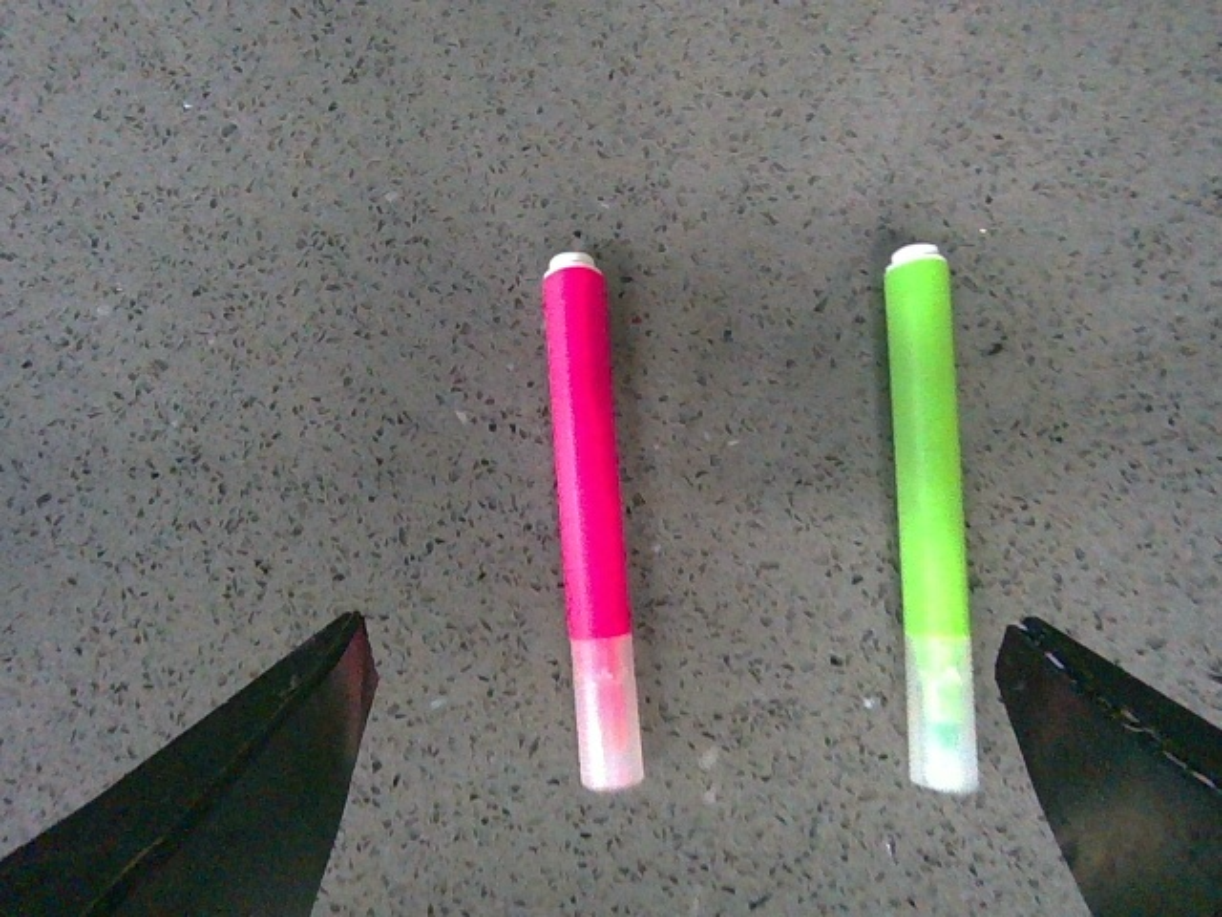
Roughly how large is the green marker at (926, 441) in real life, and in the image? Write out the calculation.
Actual size ≈ 12.7 cm
Endpoints: (916, 245), (944, 790)
Size in pixels = sqrt((944 - 916)^2 + (790 - 245)^2) = 546 px
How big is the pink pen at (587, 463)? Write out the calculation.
Actual size ≈ 12.7 cm
Endpoints: (571, 252), (612, 789)
Size in pixels = sqrt((612 - 571)^2 + (789 - 252)^2) = 539 px
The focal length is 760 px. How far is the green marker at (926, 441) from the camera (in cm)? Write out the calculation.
Distance = focal length * actual size / size in pixels = 760 * 12.7 / 546 = 17.7 cm
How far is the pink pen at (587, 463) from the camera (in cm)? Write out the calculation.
Distance = focal length * actual size / size in pixels = 760 * 12.7 / 539 = 17.9 cm
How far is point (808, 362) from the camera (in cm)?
19.2
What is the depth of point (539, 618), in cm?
18.8
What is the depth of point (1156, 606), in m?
0.18
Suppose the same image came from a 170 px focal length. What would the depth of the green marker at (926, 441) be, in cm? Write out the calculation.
Distance = focal length * actual size / size in pixels = 170 * 12.7 / 546 = 4.0 cm
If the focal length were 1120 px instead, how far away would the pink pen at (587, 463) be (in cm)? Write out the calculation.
Distance = focal length * actual size / size in pixels = 1120 * 12.7 / 539 = 26.4 cm
